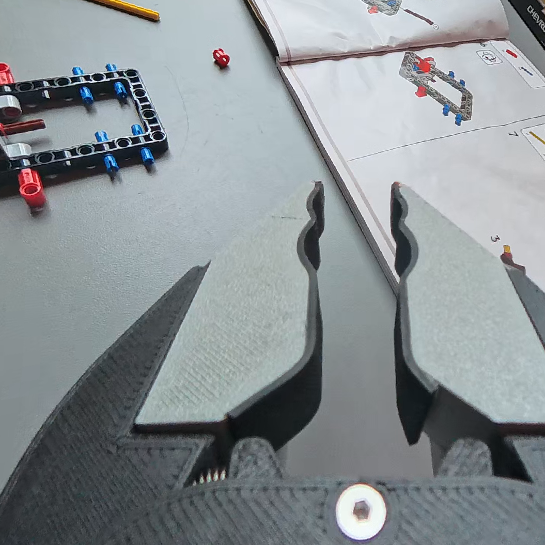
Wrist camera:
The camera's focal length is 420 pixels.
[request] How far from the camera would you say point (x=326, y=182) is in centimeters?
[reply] 22.2cm
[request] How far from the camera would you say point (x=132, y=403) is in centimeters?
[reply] 7.5cm
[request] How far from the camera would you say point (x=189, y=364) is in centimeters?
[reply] 7.9cm
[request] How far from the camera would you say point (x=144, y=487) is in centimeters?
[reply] 6.4cm
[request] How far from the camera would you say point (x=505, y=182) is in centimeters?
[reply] 21.9cm
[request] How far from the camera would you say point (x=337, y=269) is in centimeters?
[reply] 19.8cm
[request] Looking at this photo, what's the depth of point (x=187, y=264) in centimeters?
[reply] 19.8cm
